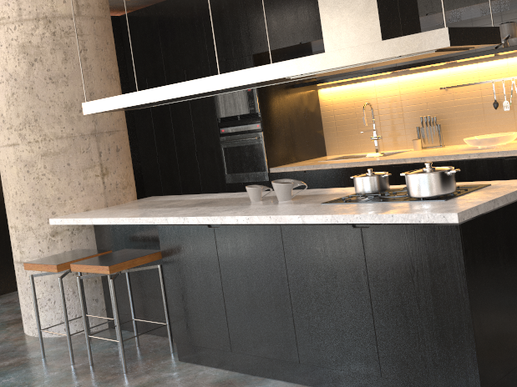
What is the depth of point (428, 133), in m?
7.49
